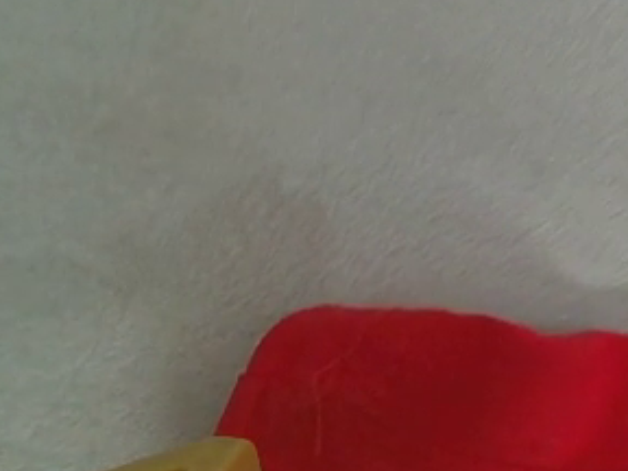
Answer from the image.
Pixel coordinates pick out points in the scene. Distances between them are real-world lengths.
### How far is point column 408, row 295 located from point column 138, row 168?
1.7 inches

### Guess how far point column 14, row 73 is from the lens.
4.9 inches

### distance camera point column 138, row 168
4.9 inches

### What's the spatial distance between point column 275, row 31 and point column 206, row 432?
2.3 inches

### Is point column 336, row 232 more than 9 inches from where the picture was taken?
nope

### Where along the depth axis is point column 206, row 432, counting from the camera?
4.9 inches

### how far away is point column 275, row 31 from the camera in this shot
5.0 inches

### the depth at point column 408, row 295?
5.0 inches

